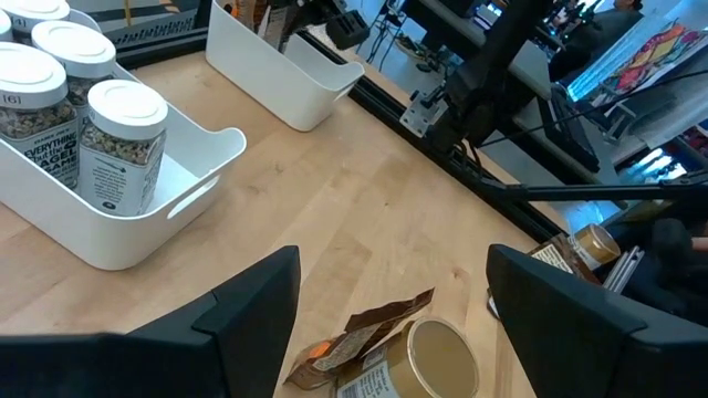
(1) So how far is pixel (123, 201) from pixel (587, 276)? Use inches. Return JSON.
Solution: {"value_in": 18.3}
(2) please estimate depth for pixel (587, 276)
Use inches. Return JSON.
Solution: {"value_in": 15.9}
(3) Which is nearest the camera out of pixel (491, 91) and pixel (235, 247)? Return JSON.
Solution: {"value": "pixel (235, 247)"}
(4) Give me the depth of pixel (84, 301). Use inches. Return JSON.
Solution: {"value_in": 9.6}
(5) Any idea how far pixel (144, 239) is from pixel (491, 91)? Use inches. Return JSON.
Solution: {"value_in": 20.1}
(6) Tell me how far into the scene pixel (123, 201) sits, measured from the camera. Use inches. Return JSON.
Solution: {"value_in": 10.4}
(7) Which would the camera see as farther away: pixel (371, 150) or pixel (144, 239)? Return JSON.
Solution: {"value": "pixel (371, 150)"}
